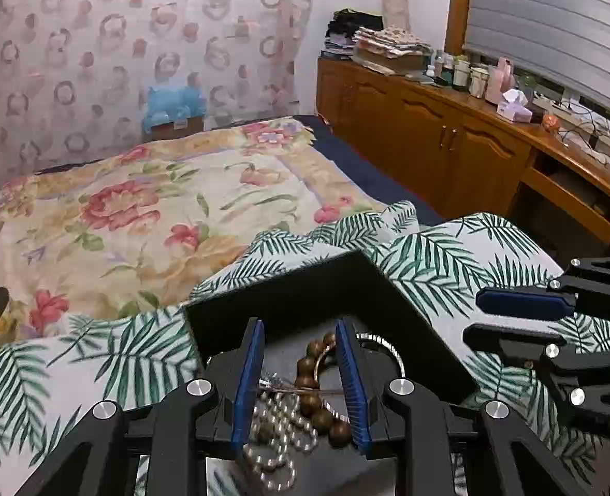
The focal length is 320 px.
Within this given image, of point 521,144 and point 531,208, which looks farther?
point 531,208

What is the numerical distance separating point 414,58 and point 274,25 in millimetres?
867

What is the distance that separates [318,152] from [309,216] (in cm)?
43.4

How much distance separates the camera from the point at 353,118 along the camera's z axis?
1.82m

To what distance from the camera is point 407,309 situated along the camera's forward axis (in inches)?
7.47

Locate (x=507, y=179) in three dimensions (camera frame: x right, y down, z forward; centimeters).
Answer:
(80.7, -27.1, 106.3)

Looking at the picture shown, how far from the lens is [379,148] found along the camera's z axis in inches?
67.09

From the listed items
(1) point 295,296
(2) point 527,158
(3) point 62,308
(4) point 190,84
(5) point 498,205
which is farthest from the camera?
(4) point 190,84

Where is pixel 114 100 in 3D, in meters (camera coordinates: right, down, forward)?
(-1.097, -0.849, 1.455)

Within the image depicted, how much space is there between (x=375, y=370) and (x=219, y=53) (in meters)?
2.00

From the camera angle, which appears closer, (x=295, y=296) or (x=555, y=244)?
(x=295, y=296)

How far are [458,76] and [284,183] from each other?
4.036ft

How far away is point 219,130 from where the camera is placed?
124.2cm

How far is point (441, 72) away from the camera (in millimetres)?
1462

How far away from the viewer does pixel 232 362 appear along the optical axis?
95 millimetres

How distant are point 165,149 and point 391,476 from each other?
1.24m

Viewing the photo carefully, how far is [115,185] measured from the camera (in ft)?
3.06

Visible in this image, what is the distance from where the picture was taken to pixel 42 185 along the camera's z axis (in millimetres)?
883

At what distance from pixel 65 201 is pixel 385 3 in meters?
2.04

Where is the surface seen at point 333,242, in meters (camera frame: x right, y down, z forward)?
(0.062, -0.012, 0.692)

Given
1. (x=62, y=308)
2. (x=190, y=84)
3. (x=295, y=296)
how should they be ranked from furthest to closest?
(x=190, y=84), (x=62, y=308), (x=295, y=296)

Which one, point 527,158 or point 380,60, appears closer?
point 527,158

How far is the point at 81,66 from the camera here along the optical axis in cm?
121.9
